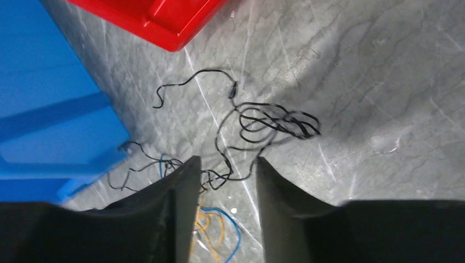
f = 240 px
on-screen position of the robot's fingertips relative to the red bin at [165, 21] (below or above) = below
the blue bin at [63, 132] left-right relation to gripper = left
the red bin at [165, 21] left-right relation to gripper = left
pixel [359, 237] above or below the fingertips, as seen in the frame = below
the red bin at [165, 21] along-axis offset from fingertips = 5.0 cm
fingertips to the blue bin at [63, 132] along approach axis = 5.3 cm
